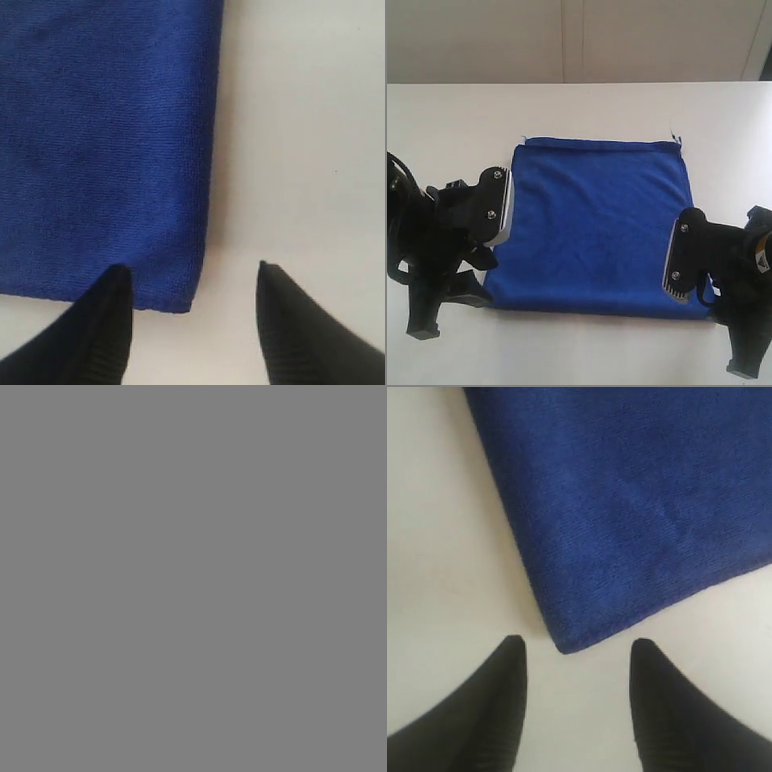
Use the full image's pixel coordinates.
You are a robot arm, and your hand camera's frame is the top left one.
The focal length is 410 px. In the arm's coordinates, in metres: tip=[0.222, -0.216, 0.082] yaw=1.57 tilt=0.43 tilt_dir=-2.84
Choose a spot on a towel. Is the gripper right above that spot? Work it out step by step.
Towel: pixel (64, 135)
Where the gripper would land: (211, 262)
Offset right in the image ≈ -0.065 m
Offset up in the image ≈ 0.056 m
Image right, in the arm's axes = (cos(yaw), sin(yaw)) = (cos(1.57), sin(1.57)) = (0.001, 1.000)
Image up, in the arm's axes = (-sin(yaw), cos(yaw)) = (-1.000, 0.001)
Move = offset right × image right + offset up × image up = -0.065 × (0.001, 1.000) + 0.056 × (-1.000, 0.001) = (-0.056, -0.065) m
Goal = tip + move = (0.222, -0.216) + (-0.056, -0.065) = (0.166, -0.281) m
Distance to move = √((-0.056)² + (-0.065)²) = 0.086 m
Lined up (within 0.02 m)? 0.086 ≥ 0.02, so no
